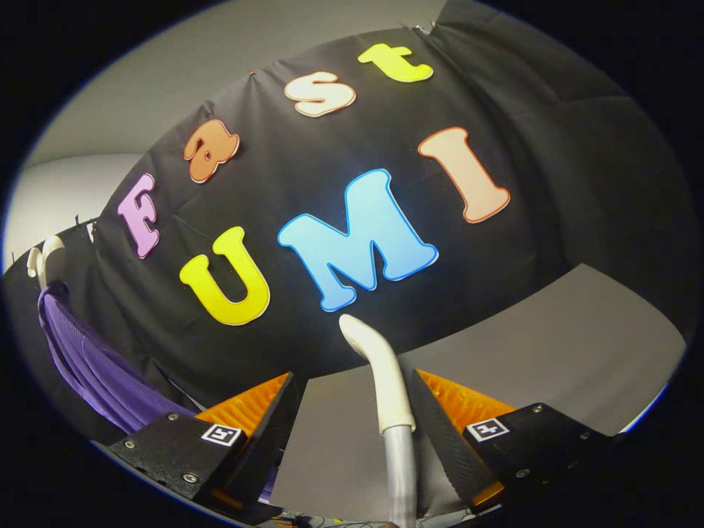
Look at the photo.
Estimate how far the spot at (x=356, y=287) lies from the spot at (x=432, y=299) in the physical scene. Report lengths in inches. Looks like 8 inches.
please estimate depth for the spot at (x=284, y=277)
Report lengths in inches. Estimated at 25 inches.
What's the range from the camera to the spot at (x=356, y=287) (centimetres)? It's about 61 centimetres away.
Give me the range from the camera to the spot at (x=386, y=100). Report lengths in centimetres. The spot at (x=386, y=100) sits about 51 centimetres away.
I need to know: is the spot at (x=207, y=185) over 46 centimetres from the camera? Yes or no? Yes.
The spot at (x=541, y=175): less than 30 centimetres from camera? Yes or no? No.
